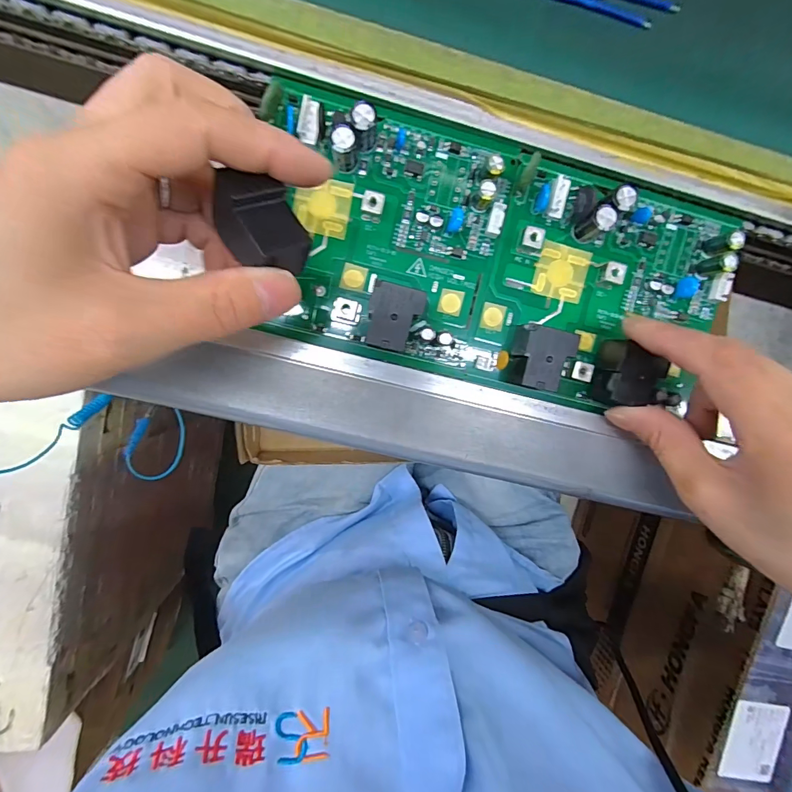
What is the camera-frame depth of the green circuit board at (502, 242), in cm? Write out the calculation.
Edge pixels: (259, 114), (745, 240)
True size across the view: about 25.8 cm
Size in pixels = sqrt((745 - 259)^2 + (240 - 114)^2) = 502 px
Focal length: about 410 px
Depth = focal length * true size / size in pixels = 410 * 25.8 / 502 = 21.1 cm
